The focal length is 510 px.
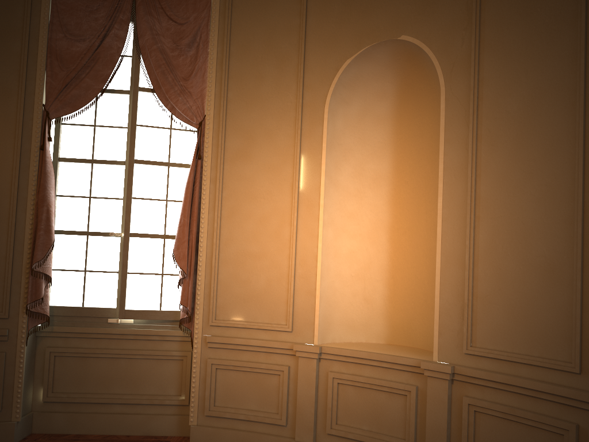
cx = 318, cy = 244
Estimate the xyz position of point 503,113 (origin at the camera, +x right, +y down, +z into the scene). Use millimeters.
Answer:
(1131, -800, 3118)

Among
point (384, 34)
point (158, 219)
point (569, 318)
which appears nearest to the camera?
point (569, 318)

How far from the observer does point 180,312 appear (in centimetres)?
420

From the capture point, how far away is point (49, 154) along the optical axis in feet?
13.4

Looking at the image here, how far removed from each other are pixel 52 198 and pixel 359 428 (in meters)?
2.95

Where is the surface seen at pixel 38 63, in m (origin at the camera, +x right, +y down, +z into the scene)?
(-2.26, -1.46, 4.12)

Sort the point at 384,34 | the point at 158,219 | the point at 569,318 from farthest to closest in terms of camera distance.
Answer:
the point at 158,219 > the point at 384,34 > the point at 569,318

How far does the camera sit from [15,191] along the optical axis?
4020 millimetres

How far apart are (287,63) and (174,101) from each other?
0.98 m

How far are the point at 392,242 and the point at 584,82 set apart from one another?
1.79 metres

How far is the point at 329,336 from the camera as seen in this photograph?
3.94 m

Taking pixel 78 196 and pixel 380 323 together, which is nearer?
pixel 380 323

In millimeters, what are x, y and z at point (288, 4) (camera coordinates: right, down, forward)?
(-238, -1927, 4103)

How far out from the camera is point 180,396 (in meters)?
4.33

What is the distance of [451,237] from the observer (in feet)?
10.9

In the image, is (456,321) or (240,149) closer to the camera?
(456,321)

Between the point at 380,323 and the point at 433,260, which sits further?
the point at 380,323

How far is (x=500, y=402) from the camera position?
9.88 ft

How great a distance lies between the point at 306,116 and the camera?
13.1 ft

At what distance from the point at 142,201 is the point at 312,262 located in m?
1.58

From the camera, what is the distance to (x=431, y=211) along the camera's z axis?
12.6 ft

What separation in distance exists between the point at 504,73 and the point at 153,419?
3754mm

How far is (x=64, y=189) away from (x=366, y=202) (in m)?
2.57
